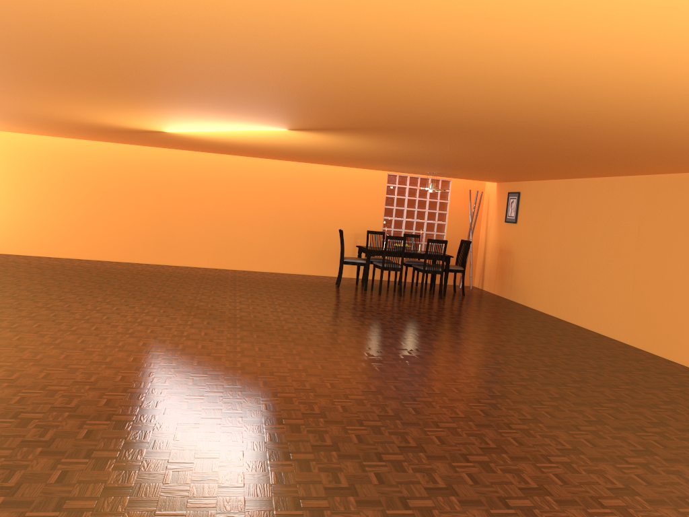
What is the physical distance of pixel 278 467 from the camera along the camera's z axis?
254 cm

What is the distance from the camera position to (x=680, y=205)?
5.49 metres

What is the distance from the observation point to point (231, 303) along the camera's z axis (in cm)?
629

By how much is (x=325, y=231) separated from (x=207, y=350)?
5.25m

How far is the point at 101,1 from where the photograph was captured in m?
1.92

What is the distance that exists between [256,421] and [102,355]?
4.86 feet

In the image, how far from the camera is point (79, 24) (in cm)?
223

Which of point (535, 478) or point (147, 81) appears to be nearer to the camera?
point (535, 478)

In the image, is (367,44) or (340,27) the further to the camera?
(367,44)

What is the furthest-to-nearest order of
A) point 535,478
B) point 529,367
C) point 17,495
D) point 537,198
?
point 537,198
point 529,367
point 535,478
point 17,495

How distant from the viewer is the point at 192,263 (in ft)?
29.9

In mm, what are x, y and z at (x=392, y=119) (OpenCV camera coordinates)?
(311, -898, 3856)

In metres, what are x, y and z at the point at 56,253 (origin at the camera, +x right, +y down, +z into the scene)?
(-4.22, -0.07, 8.74)

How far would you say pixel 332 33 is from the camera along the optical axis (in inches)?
80.9

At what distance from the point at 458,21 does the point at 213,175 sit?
7.61 metres

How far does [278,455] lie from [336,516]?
1.81 feet

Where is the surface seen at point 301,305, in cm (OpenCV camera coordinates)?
(-47, 52, 656)

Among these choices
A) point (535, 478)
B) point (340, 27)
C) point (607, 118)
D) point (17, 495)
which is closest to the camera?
point (340, 27)

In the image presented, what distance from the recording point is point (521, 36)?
189cm

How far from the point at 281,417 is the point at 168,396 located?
663 mm

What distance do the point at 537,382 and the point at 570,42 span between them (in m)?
2.95

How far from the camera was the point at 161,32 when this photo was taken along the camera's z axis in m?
2.24

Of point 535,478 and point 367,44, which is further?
point 535,478
